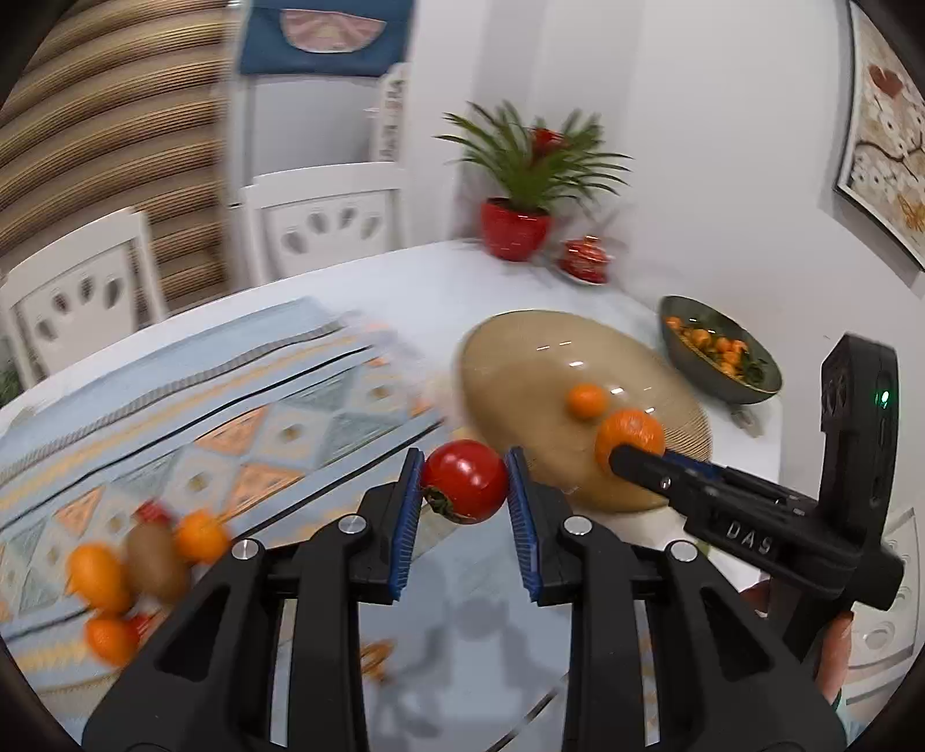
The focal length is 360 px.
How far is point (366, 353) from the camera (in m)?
0.387
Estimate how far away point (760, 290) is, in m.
0.490
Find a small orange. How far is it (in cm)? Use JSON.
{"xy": [628, 427], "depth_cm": 17.8}
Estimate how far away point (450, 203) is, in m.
0.727
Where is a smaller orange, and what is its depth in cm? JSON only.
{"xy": [200, 539], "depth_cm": 17.2}
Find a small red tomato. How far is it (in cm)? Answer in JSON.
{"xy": [463, 479], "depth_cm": 10.5}
